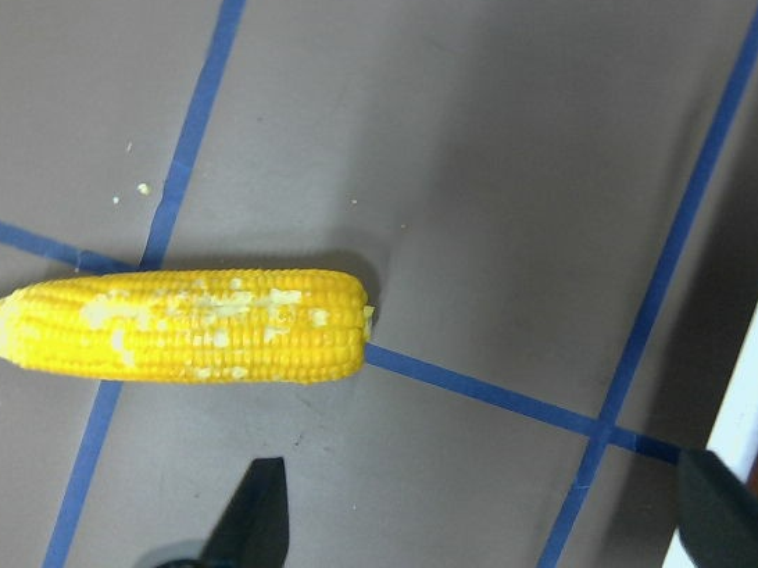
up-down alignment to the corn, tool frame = Up 0.8 cm.
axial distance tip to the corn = 10.9 cm.
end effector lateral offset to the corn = Left 11.2 cm.
